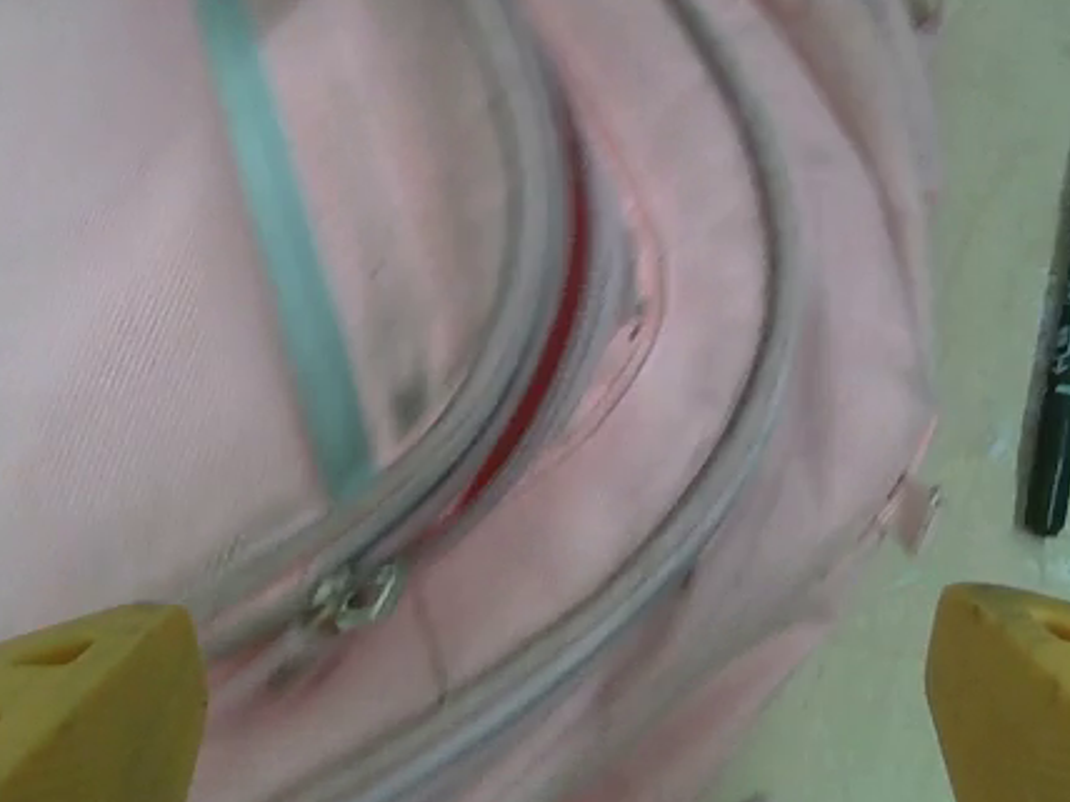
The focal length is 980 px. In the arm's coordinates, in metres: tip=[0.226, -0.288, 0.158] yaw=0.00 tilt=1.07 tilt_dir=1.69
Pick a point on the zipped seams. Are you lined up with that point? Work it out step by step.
Zipped seams: pixel (358, 590)
Where the gripper would land, going straight down: (688, 800)
Error right in the picture ≈ -0.038 m
Error up in the picture ≈ 0.018 m
Picture right, in the arm's axes = (cos(yaw), sin(yaw)) = (cos(0.00), sin(0.00)) = (1.000, 0.000)
Picture up, in the arm's axes = (-sin(yaw), cos(yaw)) = (0.000, 1.000)
Move = error right × picture right + error up × picture up = -0.038 × (1.000, 0.000) + 0.018 × (0.000, 1.000) = (-0.038, 0.018) m
Target = tip + move = (0.226, -0.288) + (-0.038, 0.018) = (0.188, -0.270) m
Length of the move = √((-0.038)² + 0.018²) = 0.042 m
Lined up (within 0.02 m)? 0.042 ≥ 0.02, so no
